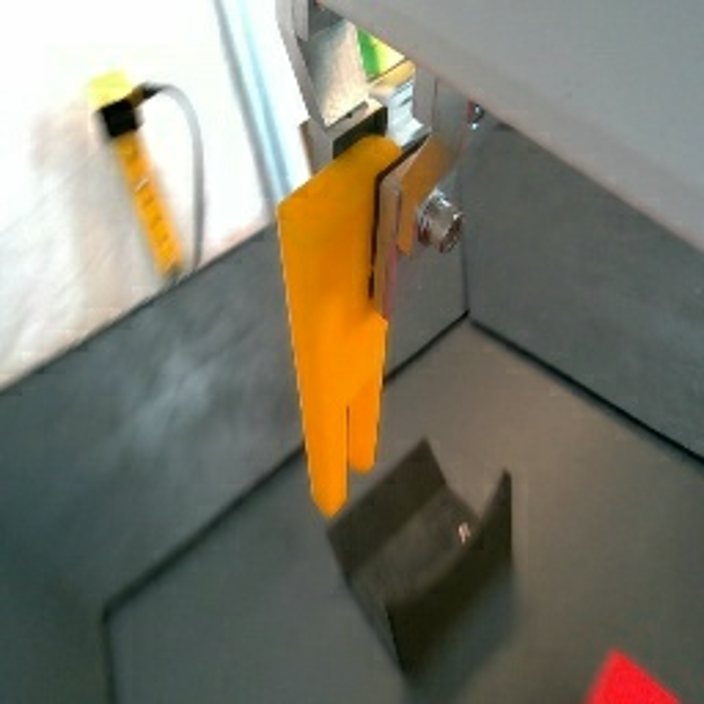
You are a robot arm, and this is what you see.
Operator: Length of the straight line joining the spot at pixel (193, 116) and the spot at pixel (254, 42)? (Unit: millimetres) Leave out the unit.
Robot: 113
Operator: Tell me which of the spot at pixel (614, 534) and the spot at pixel (193, 116) is more distant from the lens.
Robot: spot at pixel (193, 116)
Operator: Between the spot at pixel (424, 284) and the spot at pixel (592, 471), what's closest to the camera?
Robot: spot at pixel (592, 471)
Operator: please estimate depth for the spot at pixel (254, 42)
(Unit: millimetres) Leave out the unit.
Robot: 579
Operator: What is the depth value of the spot at pixel (584, 554)? (Unit: millimetres) Leave out the unit.
Robot: 351
Operator: i need the depth for the spot at pixel (529, 499)
(Unit: millimetres) Leave out the unit.
Robot: 396
